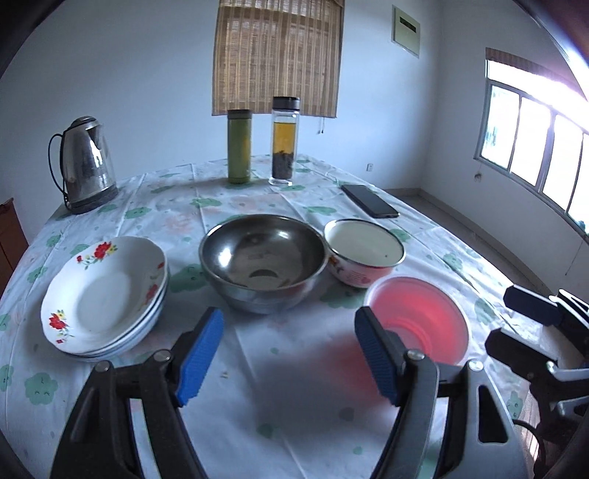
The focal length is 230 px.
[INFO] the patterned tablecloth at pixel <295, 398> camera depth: 0.154m.
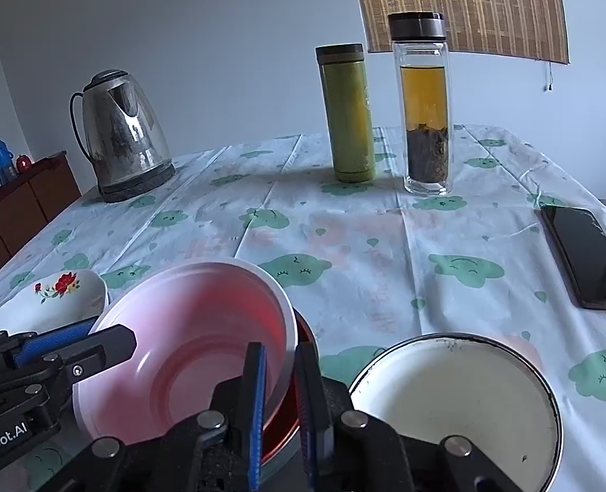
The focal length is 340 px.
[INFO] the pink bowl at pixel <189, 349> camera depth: 0.180m.
